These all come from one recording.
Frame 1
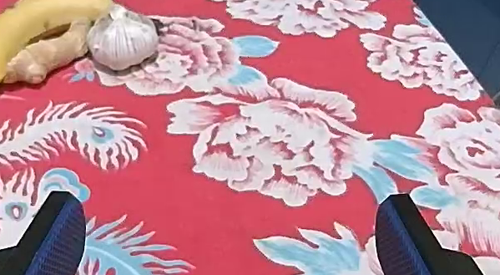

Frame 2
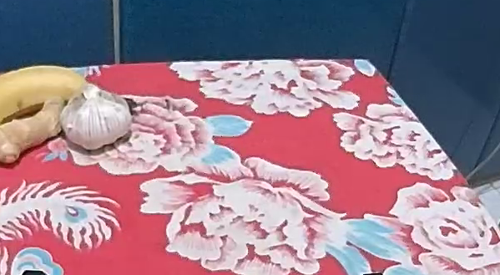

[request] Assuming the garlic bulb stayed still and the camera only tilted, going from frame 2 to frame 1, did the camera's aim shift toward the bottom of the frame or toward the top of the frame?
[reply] Toward the bottom of the frame
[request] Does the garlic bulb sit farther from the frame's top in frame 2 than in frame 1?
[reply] Yes
